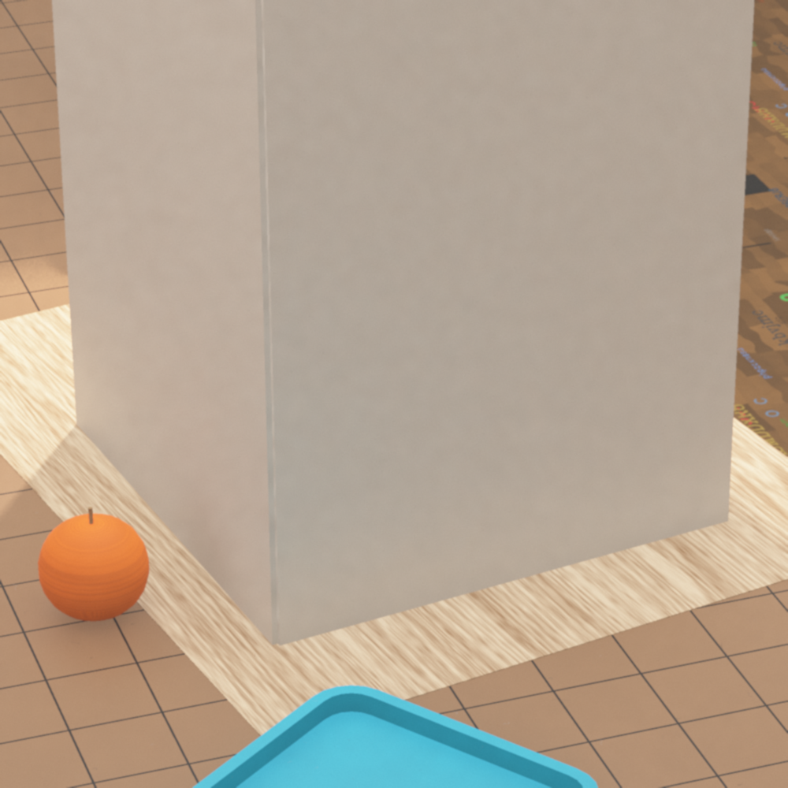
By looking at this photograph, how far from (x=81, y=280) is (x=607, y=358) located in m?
0.349

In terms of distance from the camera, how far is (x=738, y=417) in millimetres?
3524

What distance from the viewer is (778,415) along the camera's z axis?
352.6cm

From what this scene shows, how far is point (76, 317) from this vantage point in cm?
208.7

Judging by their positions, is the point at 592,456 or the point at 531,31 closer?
the point at 531,31

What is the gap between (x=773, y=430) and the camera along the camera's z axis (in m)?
3.498

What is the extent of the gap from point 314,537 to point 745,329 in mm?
1877

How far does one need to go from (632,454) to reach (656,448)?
17 mm

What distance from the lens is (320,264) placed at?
1802 mm

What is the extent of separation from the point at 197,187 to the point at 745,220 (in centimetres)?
216.6

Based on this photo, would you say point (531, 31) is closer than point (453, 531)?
Yes

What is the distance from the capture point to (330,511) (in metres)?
1.878

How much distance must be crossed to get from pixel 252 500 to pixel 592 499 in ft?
0.704

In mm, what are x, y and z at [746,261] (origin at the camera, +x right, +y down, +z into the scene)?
(407, -153, 3851)

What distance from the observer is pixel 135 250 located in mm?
1961

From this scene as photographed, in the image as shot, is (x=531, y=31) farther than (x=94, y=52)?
No

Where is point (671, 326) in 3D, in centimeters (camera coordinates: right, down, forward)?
(16.1, -3.9, 193.5)

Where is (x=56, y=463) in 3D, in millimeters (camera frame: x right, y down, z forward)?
(-212, 44, 2088)

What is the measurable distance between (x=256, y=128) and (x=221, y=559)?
1.007ft

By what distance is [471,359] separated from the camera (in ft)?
6.161

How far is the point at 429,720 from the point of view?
1.809 m
